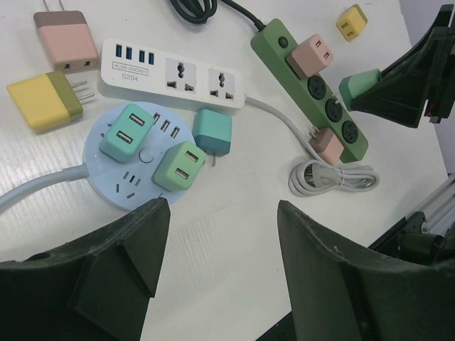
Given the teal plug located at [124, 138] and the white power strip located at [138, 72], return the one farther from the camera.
the white power strip

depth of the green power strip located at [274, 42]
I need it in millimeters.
approximately 368 millimeters

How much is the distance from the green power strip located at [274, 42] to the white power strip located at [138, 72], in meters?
approximately 0.192 meters

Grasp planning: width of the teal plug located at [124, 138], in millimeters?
approximately 25 millimeters

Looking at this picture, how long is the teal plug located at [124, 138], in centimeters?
approximately 4.8 centimeters

